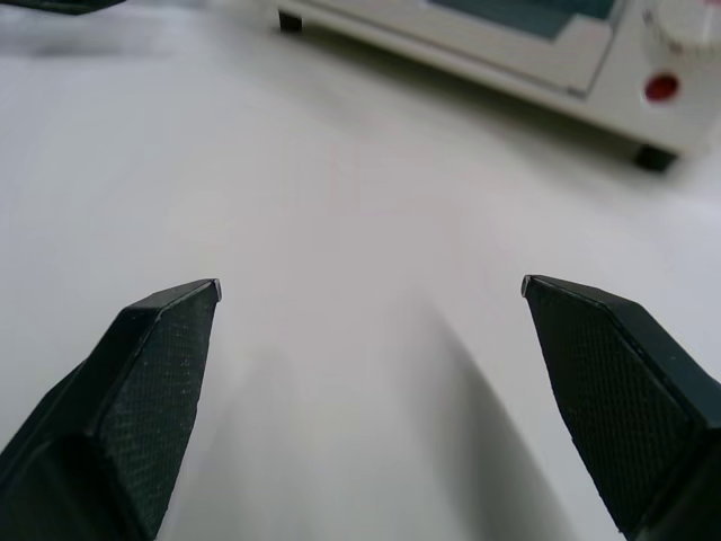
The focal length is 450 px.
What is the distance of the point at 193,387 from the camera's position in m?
0.085

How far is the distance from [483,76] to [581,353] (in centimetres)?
22.0

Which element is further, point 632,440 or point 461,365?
point 461,365

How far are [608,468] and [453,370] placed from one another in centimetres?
5.2

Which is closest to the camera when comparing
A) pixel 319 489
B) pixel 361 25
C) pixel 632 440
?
pixel 632 440

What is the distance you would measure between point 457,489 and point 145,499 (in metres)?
0.064

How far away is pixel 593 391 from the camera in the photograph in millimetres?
75

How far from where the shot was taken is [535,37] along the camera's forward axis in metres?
0.228

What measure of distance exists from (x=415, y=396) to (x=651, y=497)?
5.8 centimetres

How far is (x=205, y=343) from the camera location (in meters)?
0.092

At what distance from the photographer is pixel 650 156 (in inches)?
9.61

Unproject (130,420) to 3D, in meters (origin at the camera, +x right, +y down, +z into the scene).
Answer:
(-0.031, 0.021, 0.062)

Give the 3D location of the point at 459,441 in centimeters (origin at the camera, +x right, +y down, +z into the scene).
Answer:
(2.5, 4.1, 10.5)

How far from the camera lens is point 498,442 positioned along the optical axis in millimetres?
106

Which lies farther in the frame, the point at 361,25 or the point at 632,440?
the point at 361,25

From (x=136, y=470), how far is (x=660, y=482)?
73mm

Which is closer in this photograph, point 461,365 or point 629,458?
point 629,458

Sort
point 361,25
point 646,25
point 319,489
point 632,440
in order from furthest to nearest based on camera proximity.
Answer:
point 361,25 > point 646,25 > point 319,489 > point 632,440

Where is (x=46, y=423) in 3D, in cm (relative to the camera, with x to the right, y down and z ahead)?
(-4.0, 2.0, 5.7)

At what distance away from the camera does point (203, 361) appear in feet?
0.296

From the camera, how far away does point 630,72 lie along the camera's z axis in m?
0.205

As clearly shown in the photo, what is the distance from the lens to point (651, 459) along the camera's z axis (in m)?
0.062
